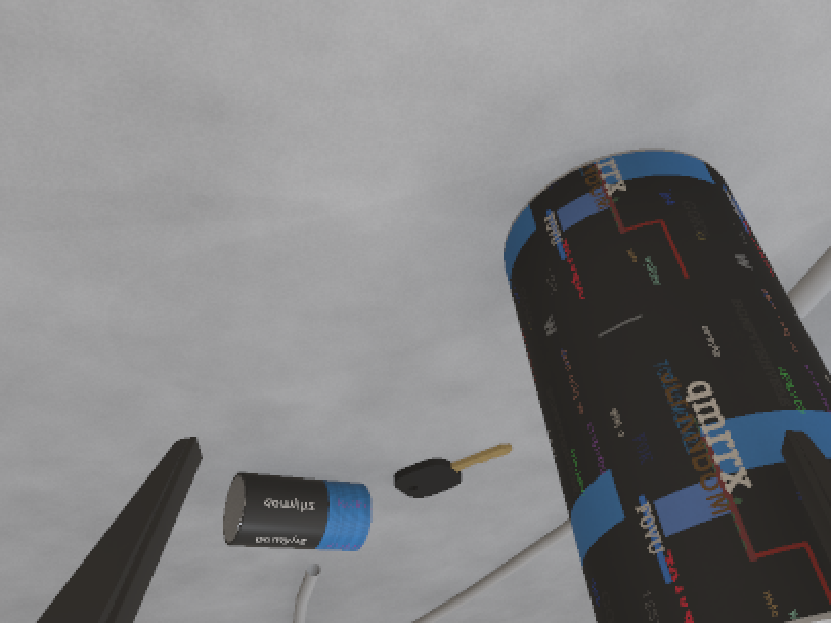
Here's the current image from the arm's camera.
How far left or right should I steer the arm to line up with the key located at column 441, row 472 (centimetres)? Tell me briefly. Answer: Probably 1.8 cm to the left.
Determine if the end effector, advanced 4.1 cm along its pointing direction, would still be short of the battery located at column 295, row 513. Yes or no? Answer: Yes
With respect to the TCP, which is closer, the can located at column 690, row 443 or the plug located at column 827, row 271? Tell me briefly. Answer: closer: the can
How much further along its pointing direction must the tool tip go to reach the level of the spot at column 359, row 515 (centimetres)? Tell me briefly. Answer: Looks like 10.4 cm.
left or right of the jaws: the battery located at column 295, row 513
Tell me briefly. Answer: Confirmed: left.
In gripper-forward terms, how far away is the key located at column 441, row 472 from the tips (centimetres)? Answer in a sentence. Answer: That'd be 12.5 cm.
